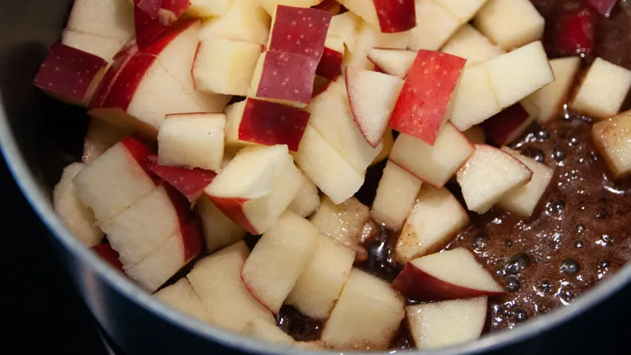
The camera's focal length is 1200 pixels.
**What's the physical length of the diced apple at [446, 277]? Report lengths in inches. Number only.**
0.9

